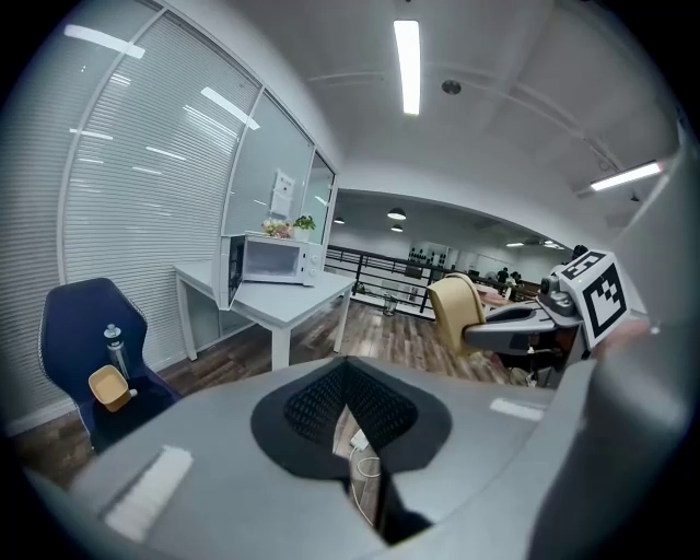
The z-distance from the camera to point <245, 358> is 118.0 cm.
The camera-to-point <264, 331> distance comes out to 161.8 cm.
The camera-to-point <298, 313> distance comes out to 59.3 cm.
